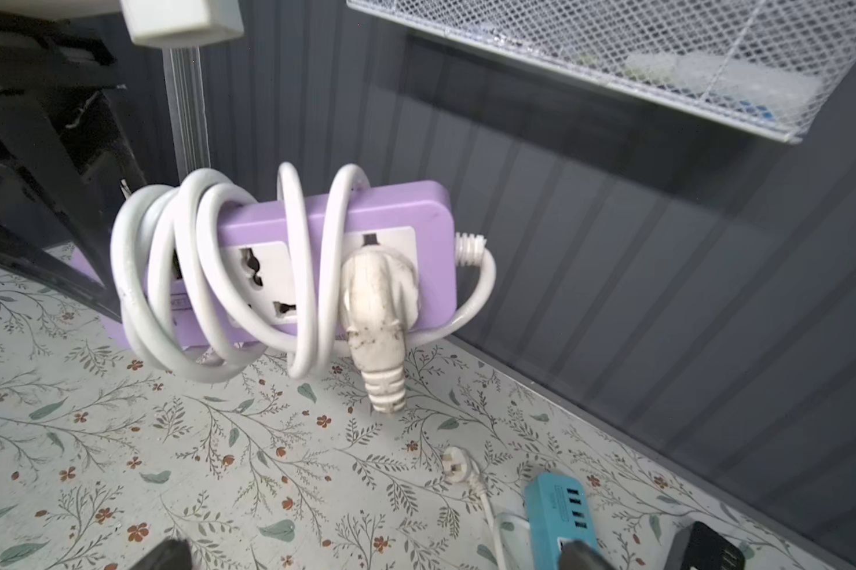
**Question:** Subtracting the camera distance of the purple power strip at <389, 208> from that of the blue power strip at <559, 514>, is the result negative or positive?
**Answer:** positive

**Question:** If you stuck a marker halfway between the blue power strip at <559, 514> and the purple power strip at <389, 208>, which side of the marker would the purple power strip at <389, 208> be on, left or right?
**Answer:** left

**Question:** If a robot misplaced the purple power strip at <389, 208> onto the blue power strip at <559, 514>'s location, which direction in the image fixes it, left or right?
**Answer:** left

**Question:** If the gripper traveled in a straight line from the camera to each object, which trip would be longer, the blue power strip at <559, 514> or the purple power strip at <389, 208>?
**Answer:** the blue power strip

